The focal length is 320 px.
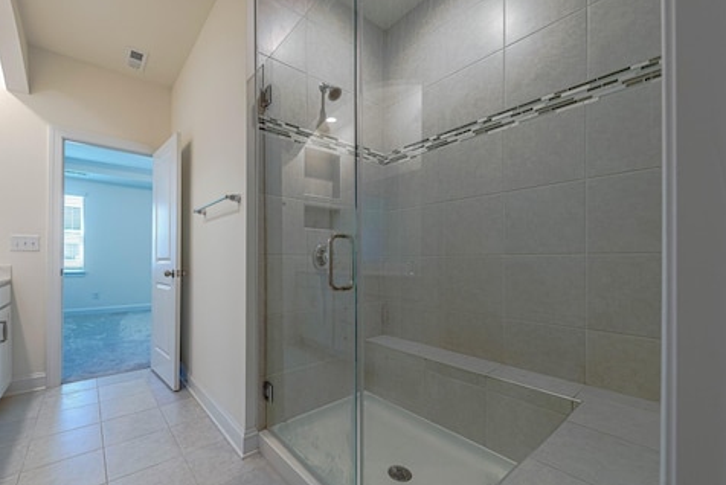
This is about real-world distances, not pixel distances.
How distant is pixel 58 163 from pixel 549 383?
3258 mm

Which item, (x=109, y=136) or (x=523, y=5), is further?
(x=109, y=136)

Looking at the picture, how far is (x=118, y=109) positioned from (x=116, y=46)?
1.49ft

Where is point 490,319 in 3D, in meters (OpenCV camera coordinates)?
(0.60, 0.39, 1.67)

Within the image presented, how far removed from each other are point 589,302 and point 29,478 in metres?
2.44

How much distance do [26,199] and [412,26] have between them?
9.21 feet

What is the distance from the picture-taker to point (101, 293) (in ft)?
17.1

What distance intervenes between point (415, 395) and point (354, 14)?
1958 millimetres

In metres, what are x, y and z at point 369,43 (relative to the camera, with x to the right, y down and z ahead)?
(0.00, -1.10, 1.86)

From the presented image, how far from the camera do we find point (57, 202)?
6.55 ft

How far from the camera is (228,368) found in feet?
5.22

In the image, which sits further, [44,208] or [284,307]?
[44,208]

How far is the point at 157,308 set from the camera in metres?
2.36

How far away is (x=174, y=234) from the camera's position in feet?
6.95

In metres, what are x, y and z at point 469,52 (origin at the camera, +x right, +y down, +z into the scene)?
(0.51, -0.98, 1.83)

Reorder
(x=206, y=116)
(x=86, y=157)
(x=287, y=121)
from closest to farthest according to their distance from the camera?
(x=287, y=121) → (x=206, y=116) → (x=86, y=157)

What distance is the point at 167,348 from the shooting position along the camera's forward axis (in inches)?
83.9

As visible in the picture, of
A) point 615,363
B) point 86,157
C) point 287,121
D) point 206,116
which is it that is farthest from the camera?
point 86,157

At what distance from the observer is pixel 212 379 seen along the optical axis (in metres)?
1.74

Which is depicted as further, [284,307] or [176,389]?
[176,389]

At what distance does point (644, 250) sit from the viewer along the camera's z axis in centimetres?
133

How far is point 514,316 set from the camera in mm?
1598

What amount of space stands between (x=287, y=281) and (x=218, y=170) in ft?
2.67
